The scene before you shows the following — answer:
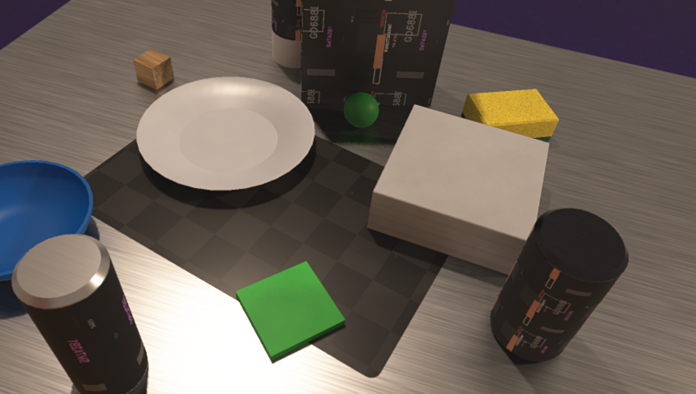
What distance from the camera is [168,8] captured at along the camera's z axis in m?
0.78

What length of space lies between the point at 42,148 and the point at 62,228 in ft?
0.40

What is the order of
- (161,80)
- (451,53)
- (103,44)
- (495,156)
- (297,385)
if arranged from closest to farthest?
(297,385) < (495,156) < (161,80) < (103,44) < (451,53)

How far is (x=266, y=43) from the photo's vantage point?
2.430 feet

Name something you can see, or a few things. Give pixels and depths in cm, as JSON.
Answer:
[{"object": "can", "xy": [557, 282], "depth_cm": 37.6}, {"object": "box", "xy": [460, 189], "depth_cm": 50.8}, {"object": "block", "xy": [153, 69], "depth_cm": 63.4}, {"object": "tile", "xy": [289, 309], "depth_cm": 45.8}]

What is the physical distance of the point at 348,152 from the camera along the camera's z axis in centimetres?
60.6

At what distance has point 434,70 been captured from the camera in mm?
637

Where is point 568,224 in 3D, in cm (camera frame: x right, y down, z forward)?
(15.7, 2.0, 39.2)

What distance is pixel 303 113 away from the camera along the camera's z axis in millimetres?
618

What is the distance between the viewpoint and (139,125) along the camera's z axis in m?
0.58

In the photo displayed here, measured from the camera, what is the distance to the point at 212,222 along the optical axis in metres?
0.52

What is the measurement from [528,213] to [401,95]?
0.24 meters

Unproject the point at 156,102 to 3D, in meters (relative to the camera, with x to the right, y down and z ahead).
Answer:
(-0.211, -0.105, 0.607)

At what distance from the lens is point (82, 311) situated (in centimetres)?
31.7

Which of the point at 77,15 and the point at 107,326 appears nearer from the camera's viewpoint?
the point at 107,326

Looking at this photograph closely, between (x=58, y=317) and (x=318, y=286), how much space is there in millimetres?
214

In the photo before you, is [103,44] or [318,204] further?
[103,44]

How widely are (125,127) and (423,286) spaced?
14.37 inches
